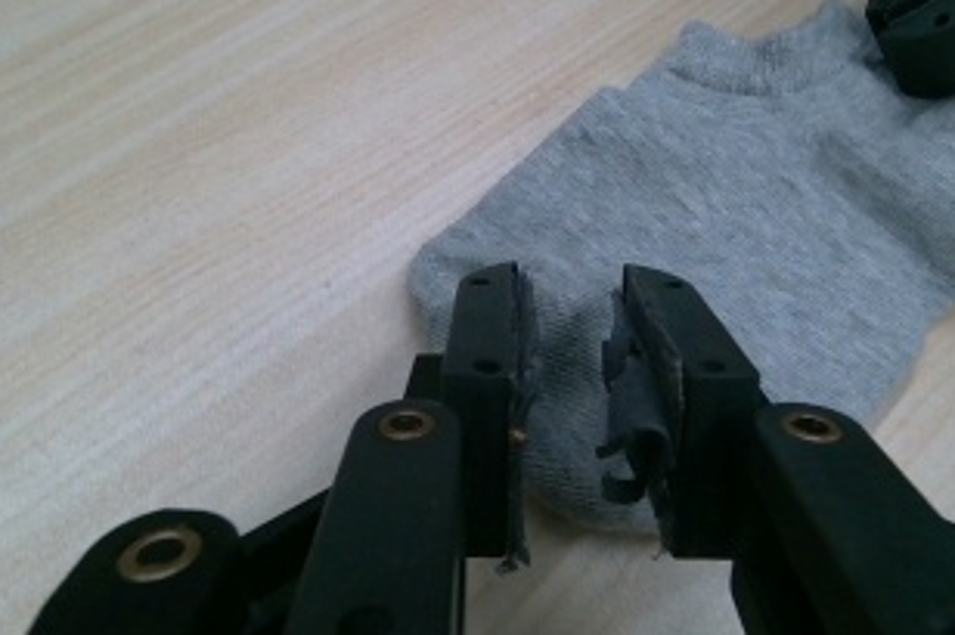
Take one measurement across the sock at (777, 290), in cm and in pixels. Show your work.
Physical span ≈ 8.4 cm
Edges: (602, 92), (883, 410)
Span in the image = sqrt((883 - 602)^2 + (410 - 92)^2) = 424 px
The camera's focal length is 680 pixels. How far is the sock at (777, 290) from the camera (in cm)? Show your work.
Depth = focal length * physical span / span in the image = 680 * 8.4 / 424 = 13.5 cm
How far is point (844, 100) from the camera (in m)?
0.154
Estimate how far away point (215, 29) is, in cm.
14.8
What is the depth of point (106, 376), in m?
0.109
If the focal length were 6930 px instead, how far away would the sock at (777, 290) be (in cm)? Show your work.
Depth = focal length * physical span / span in the image = 6930 * 8.4 / 424 = 137.3 cm
